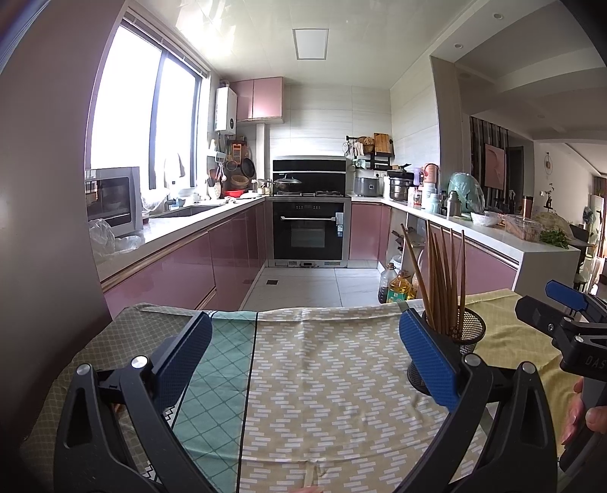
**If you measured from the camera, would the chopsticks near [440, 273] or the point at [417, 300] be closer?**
the chopsticks near [440, 273]

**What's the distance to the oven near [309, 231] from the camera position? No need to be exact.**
250 centimeters

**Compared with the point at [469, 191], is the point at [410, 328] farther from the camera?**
no

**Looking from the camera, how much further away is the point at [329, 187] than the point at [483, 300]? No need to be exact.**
229 centimeters

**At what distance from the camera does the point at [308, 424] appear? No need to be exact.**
20 centimeters

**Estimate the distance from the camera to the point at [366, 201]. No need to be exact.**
237 centimeters

